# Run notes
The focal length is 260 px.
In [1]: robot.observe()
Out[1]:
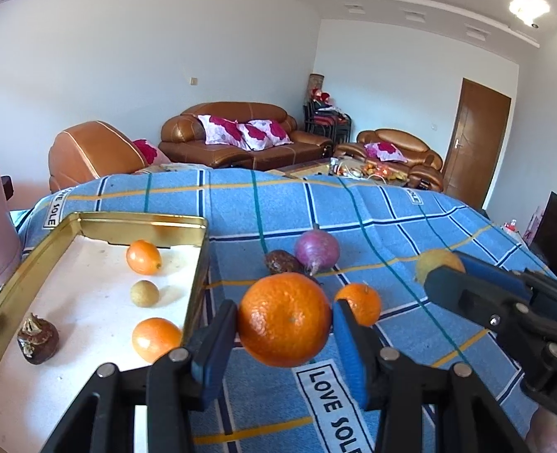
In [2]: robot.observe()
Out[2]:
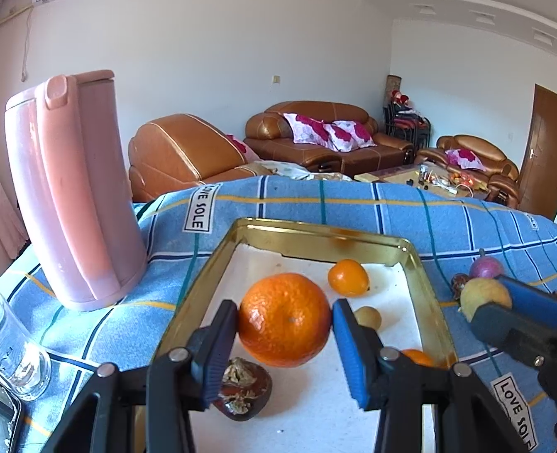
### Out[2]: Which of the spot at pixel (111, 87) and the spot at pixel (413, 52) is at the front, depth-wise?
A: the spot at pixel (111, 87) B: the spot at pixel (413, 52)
A

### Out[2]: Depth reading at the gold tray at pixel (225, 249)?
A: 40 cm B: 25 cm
B

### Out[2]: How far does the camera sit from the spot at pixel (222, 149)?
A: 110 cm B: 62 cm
A

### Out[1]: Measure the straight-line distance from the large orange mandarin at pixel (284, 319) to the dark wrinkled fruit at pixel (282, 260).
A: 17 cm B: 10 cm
A

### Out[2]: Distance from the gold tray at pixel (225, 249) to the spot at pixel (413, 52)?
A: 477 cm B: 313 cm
A

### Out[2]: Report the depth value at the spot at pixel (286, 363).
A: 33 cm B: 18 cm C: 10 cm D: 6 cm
C

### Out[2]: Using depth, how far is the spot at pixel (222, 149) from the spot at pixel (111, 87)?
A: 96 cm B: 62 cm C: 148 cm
A

